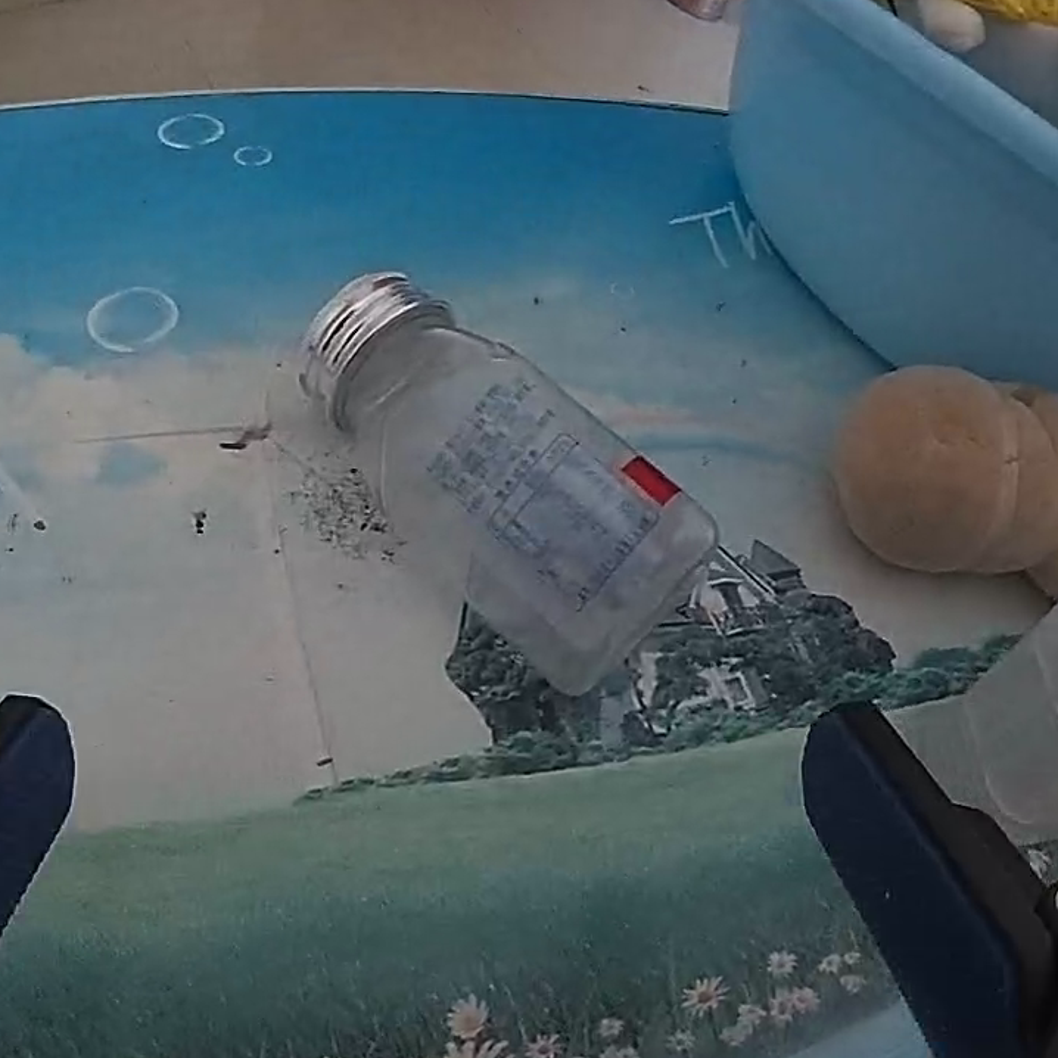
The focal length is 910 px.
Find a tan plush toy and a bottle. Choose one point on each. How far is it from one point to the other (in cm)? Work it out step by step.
Tan plush toy: pixel (957, 469), depth ~ 15.7 cm
Bottle: pixel (498, 482), depth ~ 14.6 cm
Offset in the image plane ~ 9.2 cm
Depth offset = 15.7 - 14.6 = 1.1 cm
Distance = sqrt(offset in the image plane**2 + depth offset**2) = sqrt(9.2**2 + 1.1**2) = 9.3 cm
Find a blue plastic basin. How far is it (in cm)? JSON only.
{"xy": [940, 217], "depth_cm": 18.0}
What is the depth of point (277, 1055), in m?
0.109
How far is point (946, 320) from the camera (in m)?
0.198
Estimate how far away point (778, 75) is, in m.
0.214
